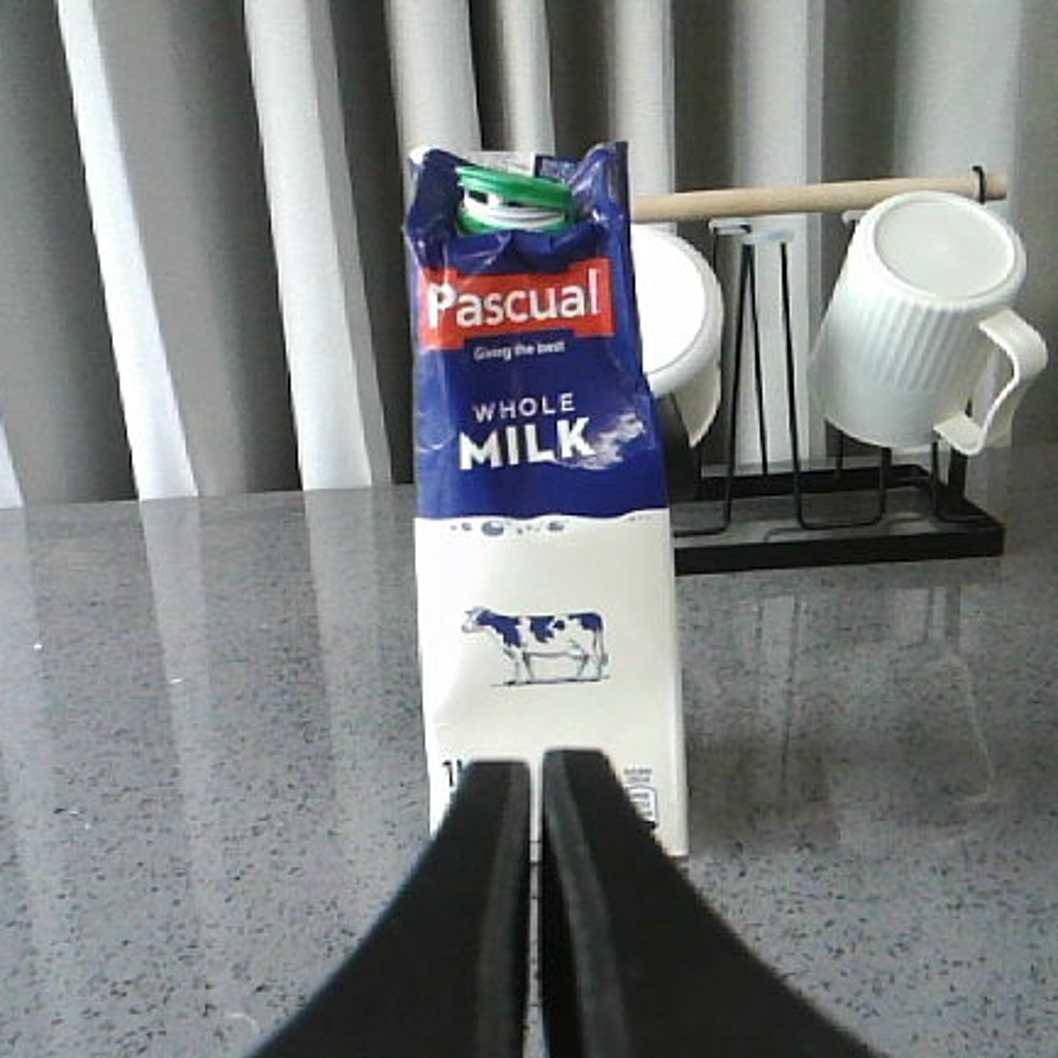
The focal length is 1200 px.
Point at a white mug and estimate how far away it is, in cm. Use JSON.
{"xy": [917, 316], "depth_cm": 52.1}
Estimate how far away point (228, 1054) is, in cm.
28.8
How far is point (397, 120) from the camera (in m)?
0.721
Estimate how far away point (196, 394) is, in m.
0.761
